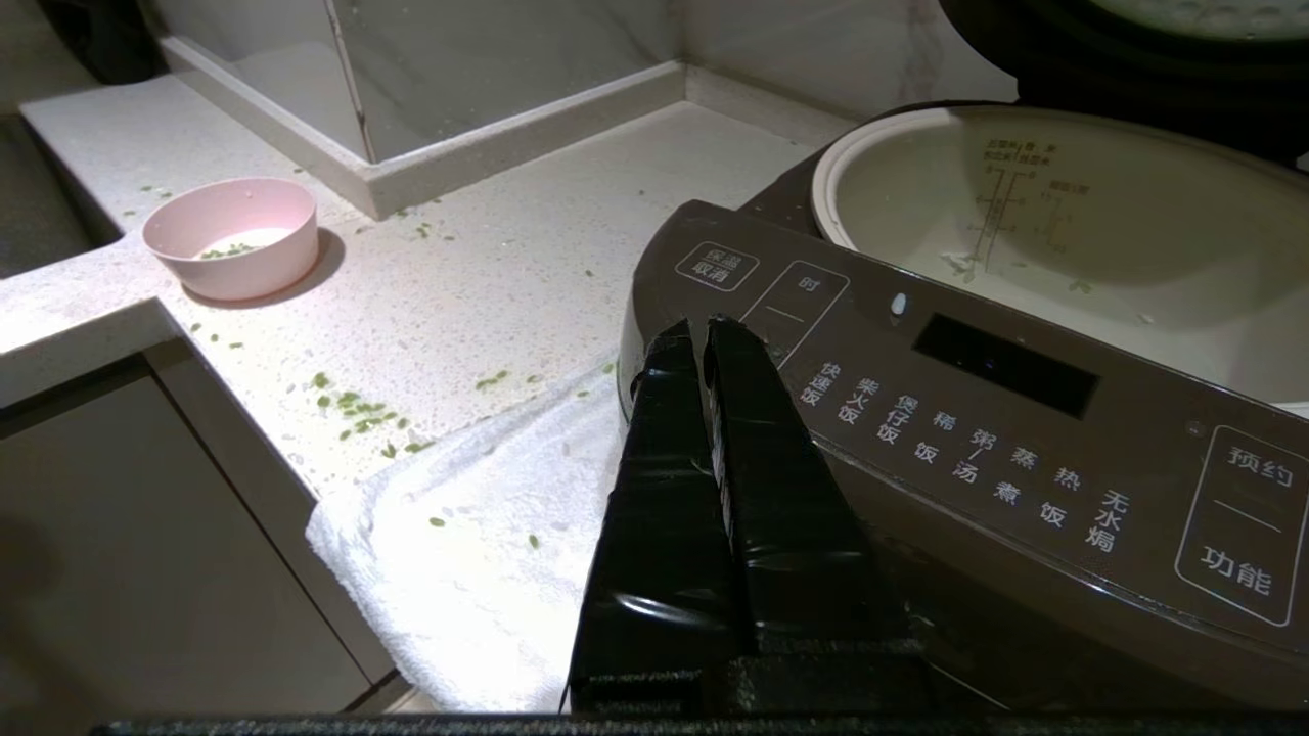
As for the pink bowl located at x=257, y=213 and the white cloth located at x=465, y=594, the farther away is the pink bowl.
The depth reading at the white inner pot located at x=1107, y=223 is 37.5 cm.
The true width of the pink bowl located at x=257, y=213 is 12.5 cm.
